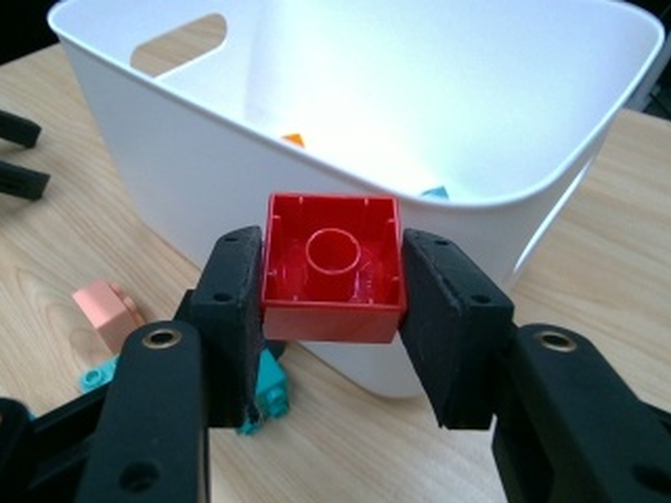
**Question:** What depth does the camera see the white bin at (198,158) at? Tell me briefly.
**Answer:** About 187 millimetres.

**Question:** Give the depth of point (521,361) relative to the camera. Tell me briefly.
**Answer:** Estimated at 71 millimetres.

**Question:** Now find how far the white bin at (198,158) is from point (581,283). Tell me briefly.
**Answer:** The distance is about 249 millimetres.

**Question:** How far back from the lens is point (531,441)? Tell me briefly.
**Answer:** Depth: 71 millimetres.

